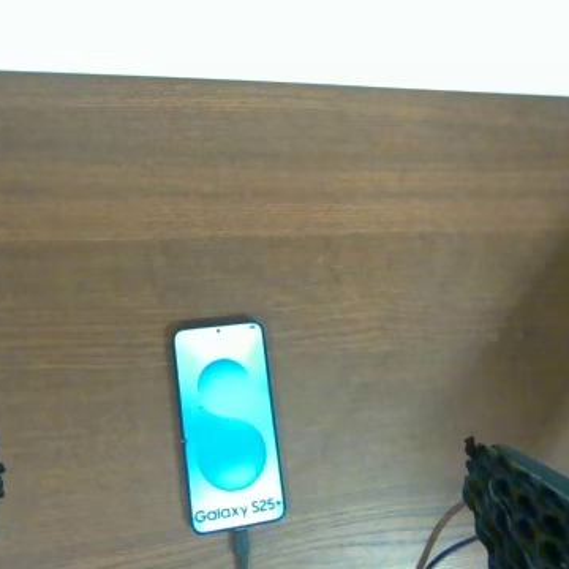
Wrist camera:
From fingertips to the phone seen at (222, 365), what's the distance? A rough figure will do. Say it as you would aloud.
=> Thirty-two centimetres
